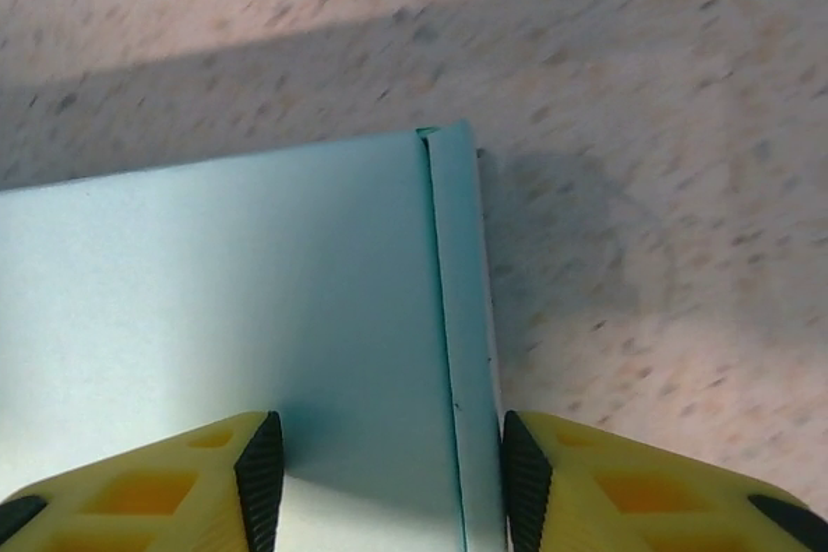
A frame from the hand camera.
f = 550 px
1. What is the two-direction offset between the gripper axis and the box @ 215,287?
Left by 3.2 centimetres / up by 1.9 centimetres.
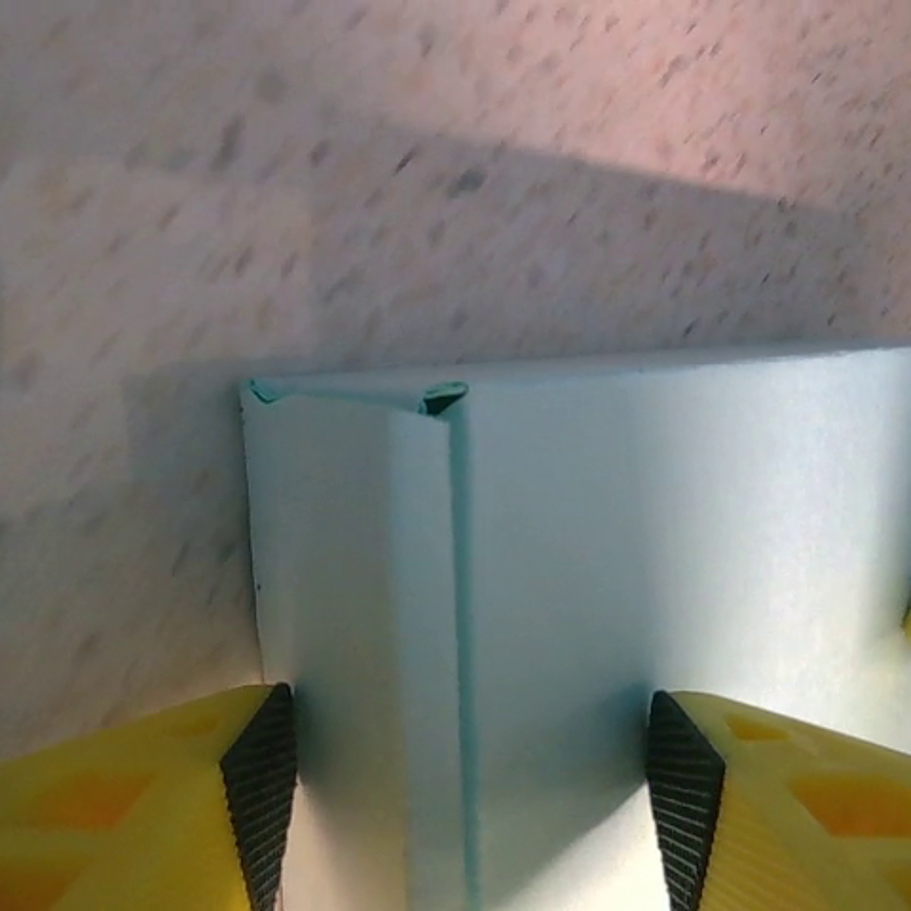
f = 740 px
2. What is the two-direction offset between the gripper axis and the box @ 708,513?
Right by 3.2 centimetres / up by 2.0 centimetres.
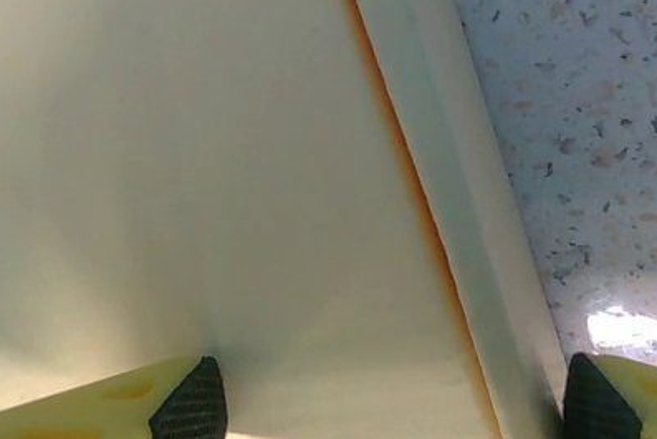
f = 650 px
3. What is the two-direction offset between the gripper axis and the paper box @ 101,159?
Left by 4.2 centimetres / up by 3.0 centimetres.
